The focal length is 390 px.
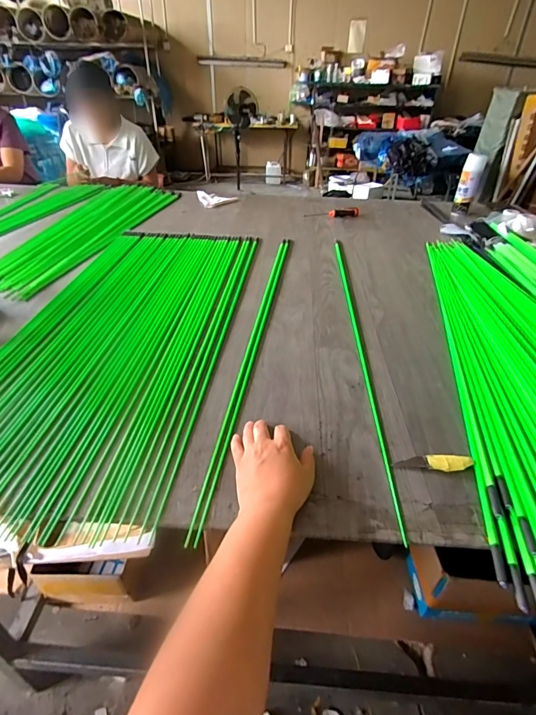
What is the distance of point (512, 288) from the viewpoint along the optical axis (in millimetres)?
845

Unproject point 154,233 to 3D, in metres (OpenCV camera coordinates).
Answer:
(-0.342, -0.374, 1.162)

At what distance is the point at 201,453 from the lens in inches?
19.61

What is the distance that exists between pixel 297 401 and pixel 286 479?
183mm

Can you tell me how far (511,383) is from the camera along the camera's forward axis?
591 mm

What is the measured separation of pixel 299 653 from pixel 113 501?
835mm

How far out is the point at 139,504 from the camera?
0.435 meters

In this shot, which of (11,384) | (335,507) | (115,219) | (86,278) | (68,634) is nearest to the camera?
(335,507)

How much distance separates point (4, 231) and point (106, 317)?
0.707m

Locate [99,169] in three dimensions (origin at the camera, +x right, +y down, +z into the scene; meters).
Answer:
(-0.818, -0.911, 1.875)

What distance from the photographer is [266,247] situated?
110.1cm

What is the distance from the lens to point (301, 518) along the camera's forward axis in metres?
0.423

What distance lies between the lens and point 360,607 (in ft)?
3.103

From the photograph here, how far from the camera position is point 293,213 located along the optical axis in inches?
53.49

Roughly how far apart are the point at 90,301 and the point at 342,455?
2.007 ft

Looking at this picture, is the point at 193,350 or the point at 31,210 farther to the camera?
the point at 31,210

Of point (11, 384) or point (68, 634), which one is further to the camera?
point (68, 634)

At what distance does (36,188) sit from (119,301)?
1152 mm

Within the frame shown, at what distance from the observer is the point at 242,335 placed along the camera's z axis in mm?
730

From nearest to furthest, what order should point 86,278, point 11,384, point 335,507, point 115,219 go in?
point 335,507 < point 11,384 < point 86,278 < point 115,219

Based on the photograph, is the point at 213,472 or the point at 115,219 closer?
the point at 213,472

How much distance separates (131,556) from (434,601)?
70.9 centimetres

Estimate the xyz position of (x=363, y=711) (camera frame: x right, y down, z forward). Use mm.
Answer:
(216, 803, 876)
